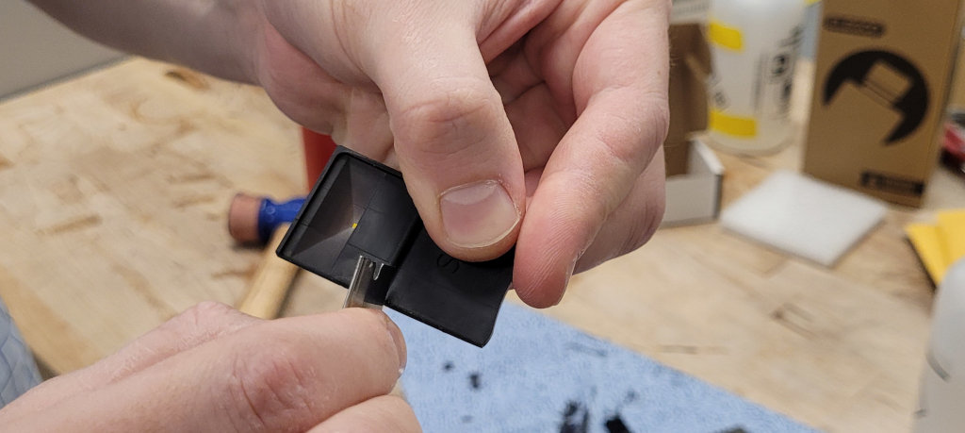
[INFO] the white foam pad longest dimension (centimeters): 11.0
